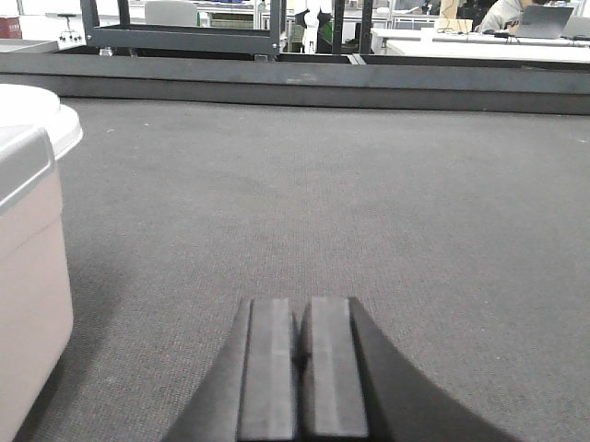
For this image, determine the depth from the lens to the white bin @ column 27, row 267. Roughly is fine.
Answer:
around 22 cm
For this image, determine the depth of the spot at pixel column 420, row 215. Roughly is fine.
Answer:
around 48 cm
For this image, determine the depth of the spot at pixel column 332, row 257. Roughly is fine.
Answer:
around 40 cm
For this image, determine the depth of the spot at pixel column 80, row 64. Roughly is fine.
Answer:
around 87 cm
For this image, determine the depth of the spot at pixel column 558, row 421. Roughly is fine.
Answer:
around 26 cm
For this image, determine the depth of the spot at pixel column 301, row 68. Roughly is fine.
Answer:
around 87 cm
